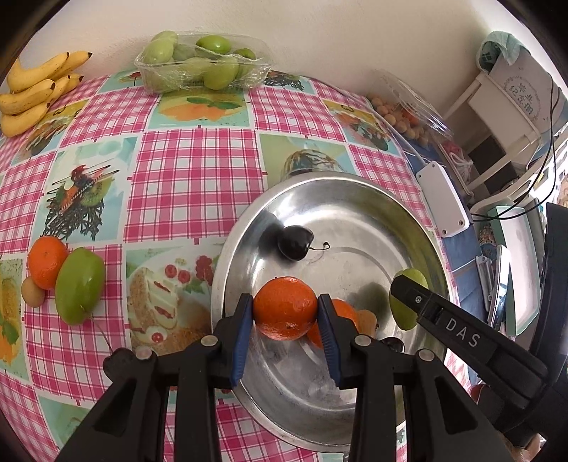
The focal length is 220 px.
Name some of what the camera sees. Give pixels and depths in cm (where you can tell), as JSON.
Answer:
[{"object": "shiny metal bowl", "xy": [340, 188], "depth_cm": 18.7}, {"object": "dark cherry", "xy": [295, 243], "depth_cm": 16.0}, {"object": "green fruit", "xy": [80, 286]}, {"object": "pink checked tablecloth", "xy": [185, 171], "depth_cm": 17.2}, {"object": "small orange", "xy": [285, 307], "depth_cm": 10.6}]

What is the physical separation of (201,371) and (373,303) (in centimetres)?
16.7

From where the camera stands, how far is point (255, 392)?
0.347 feet

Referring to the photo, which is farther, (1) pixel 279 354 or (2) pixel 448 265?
(2) pixel 448 265

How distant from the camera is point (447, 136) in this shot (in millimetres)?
312

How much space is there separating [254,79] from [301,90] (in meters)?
0.107

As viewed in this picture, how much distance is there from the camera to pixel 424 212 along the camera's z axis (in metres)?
0.268

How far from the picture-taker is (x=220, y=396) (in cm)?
11.9

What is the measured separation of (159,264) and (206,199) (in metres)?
0.066

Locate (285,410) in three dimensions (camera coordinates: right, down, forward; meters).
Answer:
(0.002, 0.110, 0.114)

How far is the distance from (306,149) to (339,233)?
0.105 m

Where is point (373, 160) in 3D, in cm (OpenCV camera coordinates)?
(12.5, -11.6, 26.7)

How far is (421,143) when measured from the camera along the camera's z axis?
36.2 centimetres

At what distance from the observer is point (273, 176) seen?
0.654ft

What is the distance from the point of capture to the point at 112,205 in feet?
0.459

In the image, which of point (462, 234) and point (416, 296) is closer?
point (416, 296)

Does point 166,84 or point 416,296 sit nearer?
point 416,296

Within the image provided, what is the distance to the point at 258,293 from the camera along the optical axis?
115 mm
